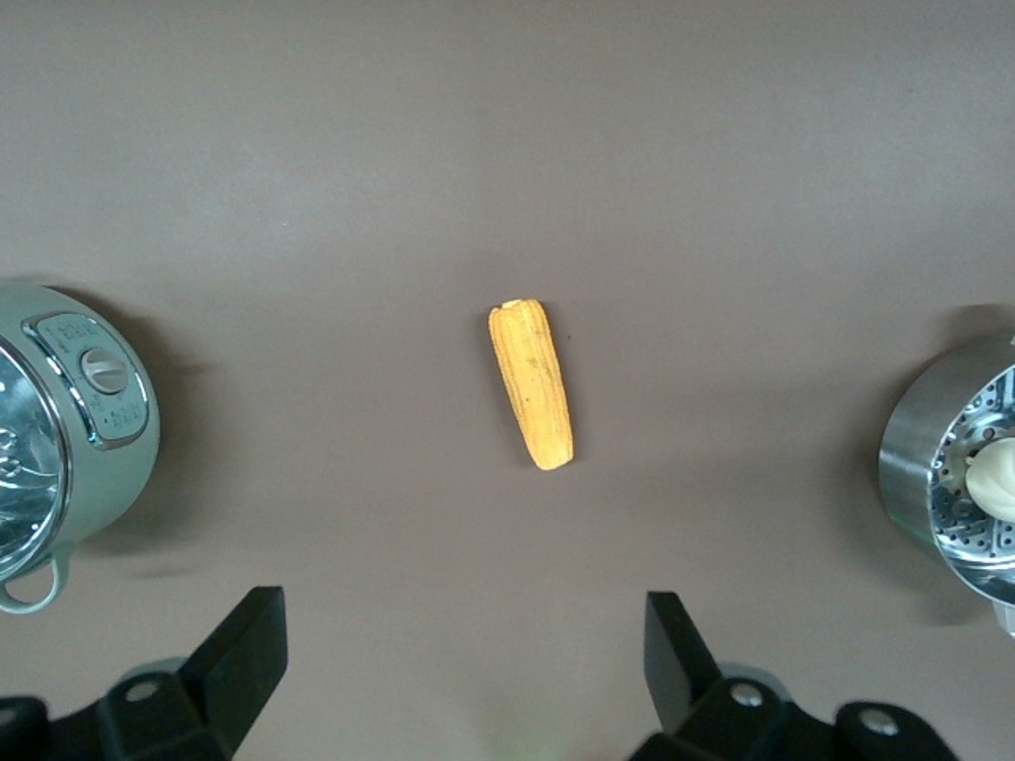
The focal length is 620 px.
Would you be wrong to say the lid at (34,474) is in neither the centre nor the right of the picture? No
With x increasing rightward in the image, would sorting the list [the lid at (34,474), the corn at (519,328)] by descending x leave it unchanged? No
